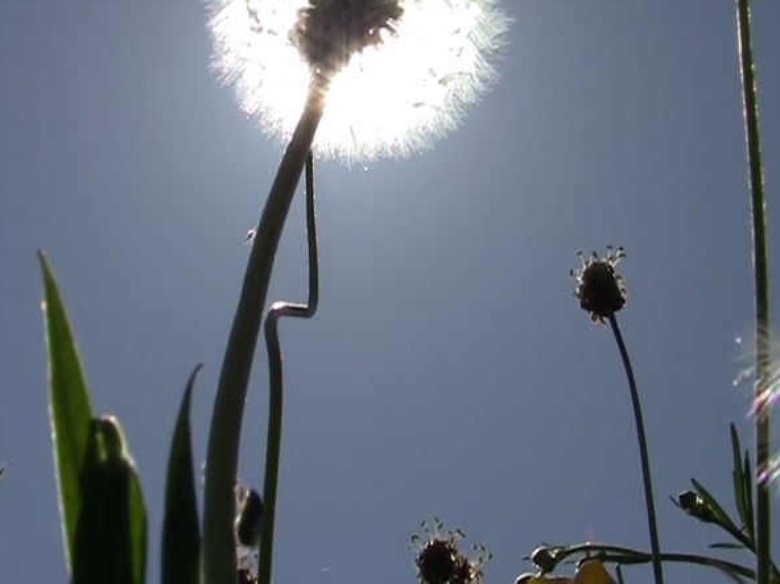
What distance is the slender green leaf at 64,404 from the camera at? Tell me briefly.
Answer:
Close to 13.4 inches.
